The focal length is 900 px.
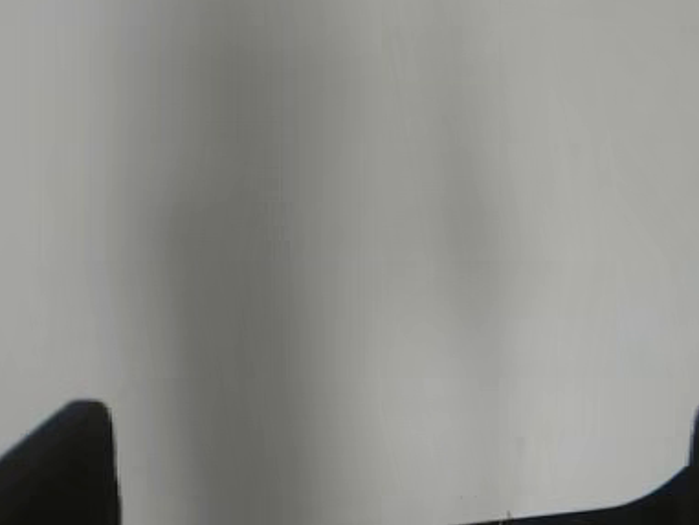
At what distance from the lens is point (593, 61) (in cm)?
30.9

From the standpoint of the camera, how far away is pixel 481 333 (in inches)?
12.48

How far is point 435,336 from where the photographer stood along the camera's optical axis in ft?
1.046

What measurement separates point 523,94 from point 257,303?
0.120 meters

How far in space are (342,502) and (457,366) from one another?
63 millimetres

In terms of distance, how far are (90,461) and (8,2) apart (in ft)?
0.881

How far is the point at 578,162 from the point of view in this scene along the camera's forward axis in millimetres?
311

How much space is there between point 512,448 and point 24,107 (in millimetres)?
213

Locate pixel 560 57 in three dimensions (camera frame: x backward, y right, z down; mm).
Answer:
(-310, 74, -72)

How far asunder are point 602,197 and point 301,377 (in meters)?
0.123

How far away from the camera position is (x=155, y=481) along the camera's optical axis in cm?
33.1

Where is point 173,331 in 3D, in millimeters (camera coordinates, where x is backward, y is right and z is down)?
(-328, -63, 24)

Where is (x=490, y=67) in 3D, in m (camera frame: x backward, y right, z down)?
(-0.313, 0.050, -0.069)

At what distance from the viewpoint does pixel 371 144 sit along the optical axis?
1.044ft

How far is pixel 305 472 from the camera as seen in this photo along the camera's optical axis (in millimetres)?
325

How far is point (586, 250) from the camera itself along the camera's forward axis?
12.29 inches

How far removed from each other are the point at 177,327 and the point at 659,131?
0.184 metres

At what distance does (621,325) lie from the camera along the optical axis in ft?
1.023
